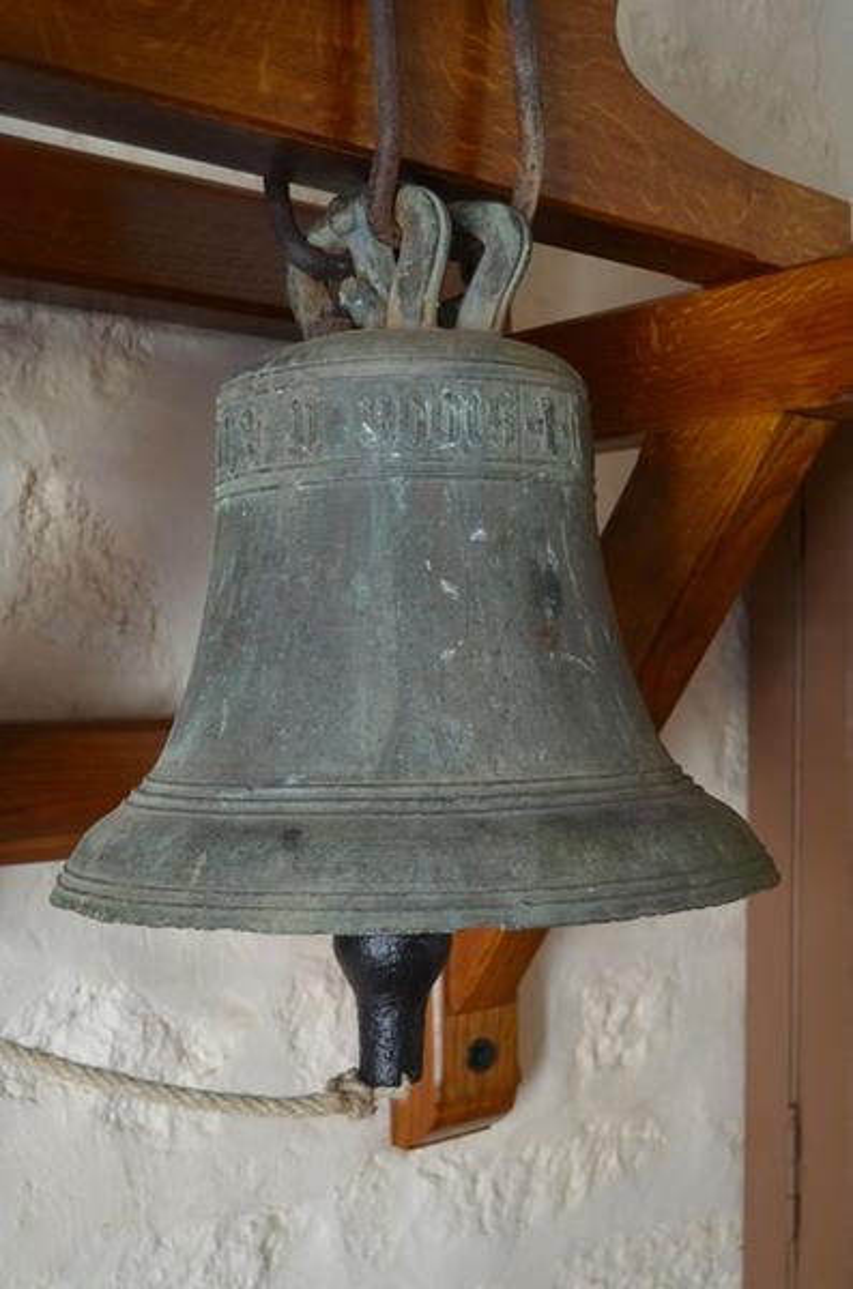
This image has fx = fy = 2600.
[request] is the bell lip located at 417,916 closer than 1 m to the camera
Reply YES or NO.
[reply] NO
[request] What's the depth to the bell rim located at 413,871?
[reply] 1.48 m
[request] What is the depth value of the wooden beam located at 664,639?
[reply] 2.20 m
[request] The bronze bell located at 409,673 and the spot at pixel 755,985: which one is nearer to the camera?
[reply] the bronze bell located at 409,673
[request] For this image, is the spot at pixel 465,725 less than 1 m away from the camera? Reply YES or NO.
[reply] NO
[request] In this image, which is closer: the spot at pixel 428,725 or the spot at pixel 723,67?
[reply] the spot at pixel 428,725
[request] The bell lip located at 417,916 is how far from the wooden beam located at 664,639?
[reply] 0.78 m
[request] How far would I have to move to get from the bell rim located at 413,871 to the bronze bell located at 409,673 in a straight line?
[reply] 0.14 m
